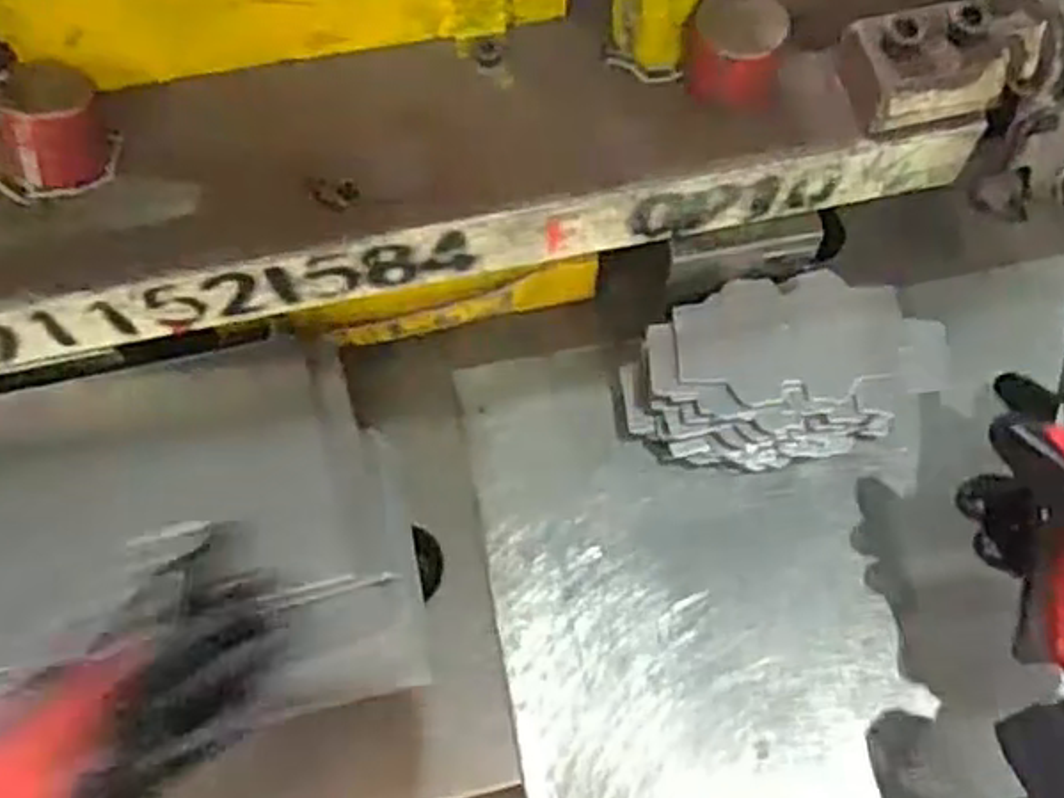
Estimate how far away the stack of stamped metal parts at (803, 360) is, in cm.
54.3
